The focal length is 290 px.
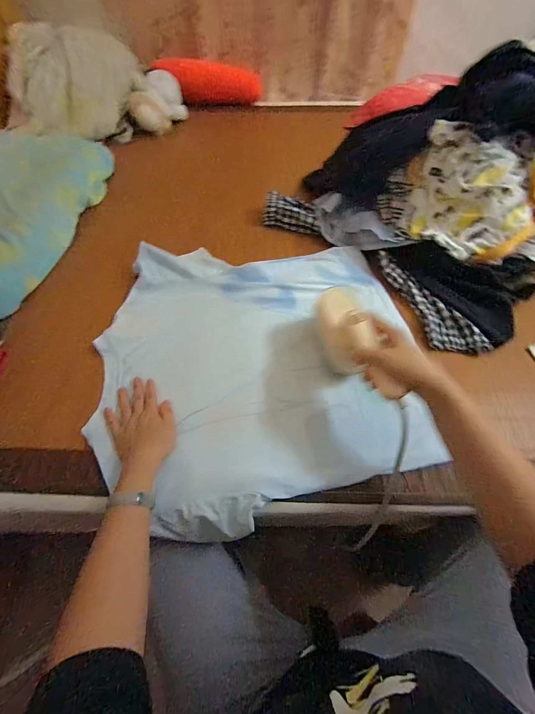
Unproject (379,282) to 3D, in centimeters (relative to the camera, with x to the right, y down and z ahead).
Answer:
(23.9, -15.8, 61.0)

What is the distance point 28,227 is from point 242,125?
0.825 m

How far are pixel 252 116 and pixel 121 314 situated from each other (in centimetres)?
99.7

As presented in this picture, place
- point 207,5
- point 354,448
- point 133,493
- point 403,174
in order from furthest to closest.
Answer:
point 207,5
point 403,174
point 354,448
point 133,493

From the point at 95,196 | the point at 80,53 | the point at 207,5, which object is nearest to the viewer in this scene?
the point at 95,196

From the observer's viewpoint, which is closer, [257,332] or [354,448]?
[354,448]

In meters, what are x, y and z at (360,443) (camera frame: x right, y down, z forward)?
(0.142, 0.132, 0.435)

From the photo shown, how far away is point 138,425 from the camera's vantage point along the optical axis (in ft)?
1.418

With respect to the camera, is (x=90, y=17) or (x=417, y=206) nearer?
(x=417, y=206)

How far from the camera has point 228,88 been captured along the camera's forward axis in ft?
3.545

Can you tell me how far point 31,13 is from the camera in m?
0.928

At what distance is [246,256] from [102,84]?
0.777 meters

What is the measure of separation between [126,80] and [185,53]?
0.298 meters

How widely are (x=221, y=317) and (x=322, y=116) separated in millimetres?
924

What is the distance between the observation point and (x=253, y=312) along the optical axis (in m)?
0.571

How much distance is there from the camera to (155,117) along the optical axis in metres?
0.978

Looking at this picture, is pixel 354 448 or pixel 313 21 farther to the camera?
pixel 313 21

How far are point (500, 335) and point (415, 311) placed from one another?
0.513ft

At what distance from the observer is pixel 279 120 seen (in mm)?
1038

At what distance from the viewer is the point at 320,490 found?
16.04 inches

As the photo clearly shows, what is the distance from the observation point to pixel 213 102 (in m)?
1.082

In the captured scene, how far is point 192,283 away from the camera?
0.586 meters

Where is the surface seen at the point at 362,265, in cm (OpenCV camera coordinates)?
(20.9, -20.3, 63.2)
